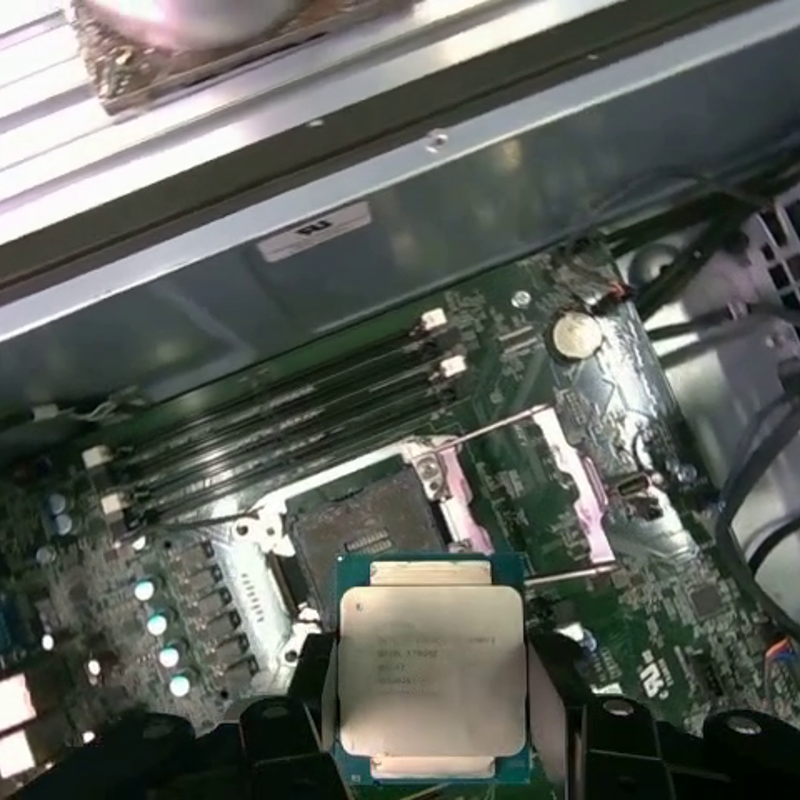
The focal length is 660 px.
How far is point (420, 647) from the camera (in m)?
0.152
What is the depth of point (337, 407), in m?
0.279
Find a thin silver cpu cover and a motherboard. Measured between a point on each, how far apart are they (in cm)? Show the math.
Thin silver cpu cover: pixel (432, 657), depth ≈ 15.1 cm
Motherboard: pixel (150, 559), depth ≈ 27.7 cm
Gap in the image plane ≈ 11.1 cm
Depth gap = 27.7 - 15.1 = 12.6 cm
Total distance = √(gap in the image plane² + depth gap²) = √(11.1² + 12.6²) = 16.8 cm
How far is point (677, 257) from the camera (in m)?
0.292
